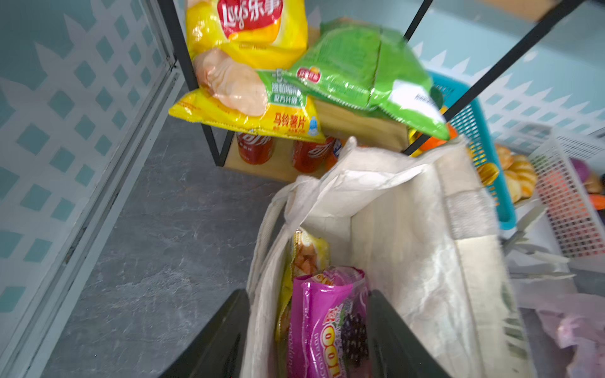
Of the two objects the yellow chip packet at pixel (246,32) and the pale yellow packet at pixel (307,255), the farther one from the fingertips is the yellow chip packet.
Direction to move the gripper sideways, toward the green packet at pixel (360,71): right.
Best lateral move for the gripper to line up with the purple grape-print packet at pixel (327,320): right.
